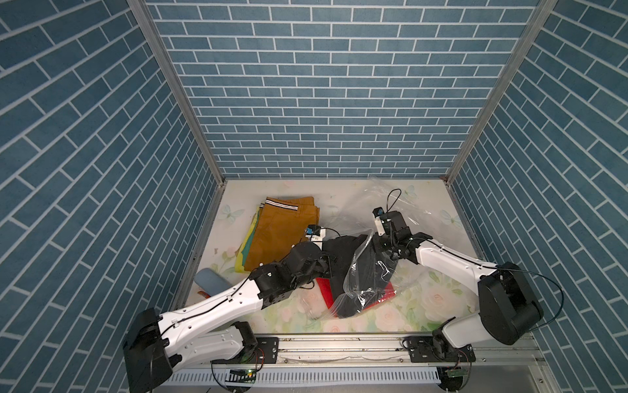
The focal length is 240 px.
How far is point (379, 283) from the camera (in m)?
0.843
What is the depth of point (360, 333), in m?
0.799
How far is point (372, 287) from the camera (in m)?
0.808
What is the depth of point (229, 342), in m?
0.598
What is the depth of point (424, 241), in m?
0.634
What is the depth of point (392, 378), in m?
0.710
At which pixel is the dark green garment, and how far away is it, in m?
(245, 254), 0.877 m
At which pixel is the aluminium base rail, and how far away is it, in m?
(313, 357), 0.744 m
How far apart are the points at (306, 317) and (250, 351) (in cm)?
22.1
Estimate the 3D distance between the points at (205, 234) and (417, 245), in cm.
87.9
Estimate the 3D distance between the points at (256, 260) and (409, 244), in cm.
51.5
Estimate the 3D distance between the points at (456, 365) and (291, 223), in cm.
69.5
